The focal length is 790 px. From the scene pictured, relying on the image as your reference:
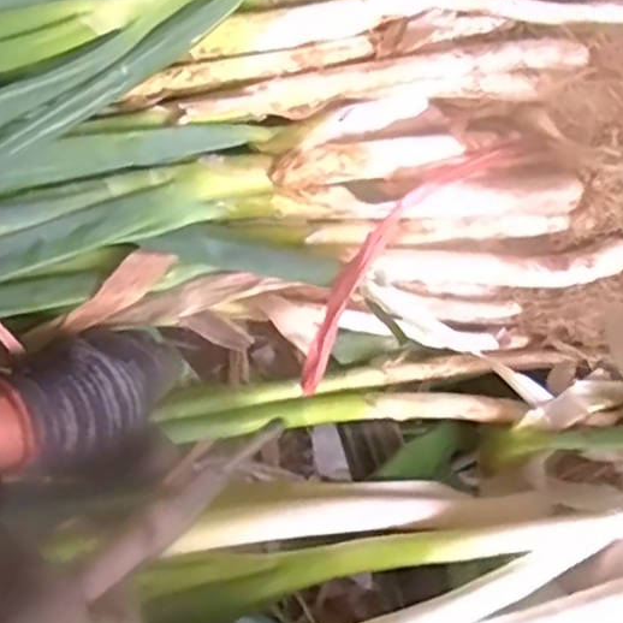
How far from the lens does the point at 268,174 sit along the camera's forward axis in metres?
0.49

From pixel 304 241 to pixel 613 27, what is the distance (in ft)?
0.79

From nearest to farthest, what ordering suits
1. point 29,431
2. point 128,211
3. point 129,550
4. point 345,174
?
1. point 129,550
2. point 29,431
3. point 128,211
4. point 345,174

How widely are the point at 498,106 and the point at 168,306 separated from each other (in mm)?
260

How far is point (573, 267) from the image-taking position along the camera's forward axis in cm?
55.6

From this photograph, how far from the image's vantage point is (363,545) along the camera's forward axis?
0.48m

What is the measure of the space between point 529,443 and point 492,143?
20.5 centimetres

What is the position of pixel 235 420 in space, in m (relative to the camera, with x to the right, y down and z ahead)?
(-0.051, 0.072, 0.524)

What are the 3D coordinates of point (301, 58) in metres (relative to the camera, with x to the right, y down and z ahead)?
(-0.006, -0.159, 0.489)

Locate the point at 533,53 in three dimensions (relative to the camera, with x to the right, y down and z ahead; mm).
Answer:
(141, -165, 508)

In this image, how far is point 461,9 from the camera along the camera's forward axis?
50.0 centimetres

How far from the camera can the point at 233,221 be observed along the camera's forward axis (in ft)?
1.74

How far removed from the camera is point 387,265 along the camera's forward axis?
53.2cm

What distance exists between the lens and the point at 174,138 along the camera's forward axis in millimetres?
479

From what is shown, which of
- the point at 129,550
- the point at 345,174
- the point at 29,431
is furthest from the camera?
the point at 345,174

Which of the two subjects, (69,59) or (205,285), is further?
(205,285)

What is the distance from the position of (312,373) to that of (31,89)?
0.764 ft

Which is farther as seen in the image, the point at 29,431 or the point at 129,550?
the point at 29,431

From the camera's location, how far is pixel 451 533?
1.603 feet

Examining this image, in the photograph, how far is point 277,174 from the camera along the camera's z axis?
492 millimetres

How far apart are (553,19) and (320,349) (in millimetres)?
260

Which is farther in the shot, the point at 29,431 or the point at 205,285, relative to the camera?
the point at 205,285

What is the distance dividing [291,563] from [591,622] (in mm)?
178
